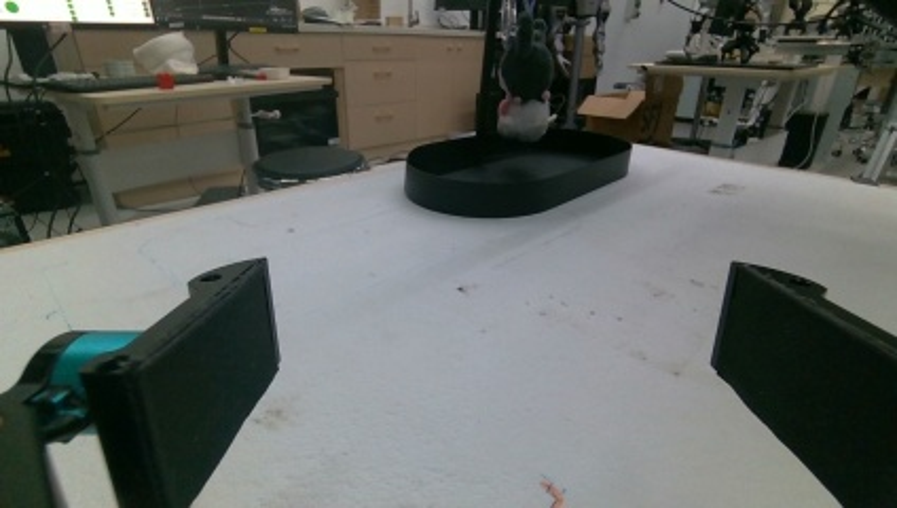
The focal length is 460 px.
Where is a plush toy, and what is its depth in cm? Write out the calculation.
Position in the image: (527, 66)
Endpoints: (499, 76), (550, 78)
Size in pixels = √((550 − 499)² + (78 − 76)²) = 51 px
Physical size ≈ 5.3 cm
Distance from the camera = focal length × physical size ÷ size in pixels = 460 × 5.3 ÷ 51 = 47.8 cm
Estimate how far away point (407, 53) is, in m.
2.863
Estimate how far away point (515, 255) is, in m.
0.319
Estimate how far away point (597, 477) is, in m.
0.157
